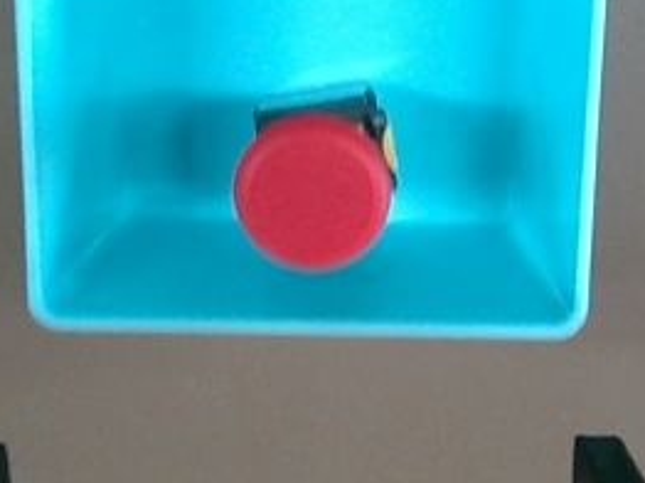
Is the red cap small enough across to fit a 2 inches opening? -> yes
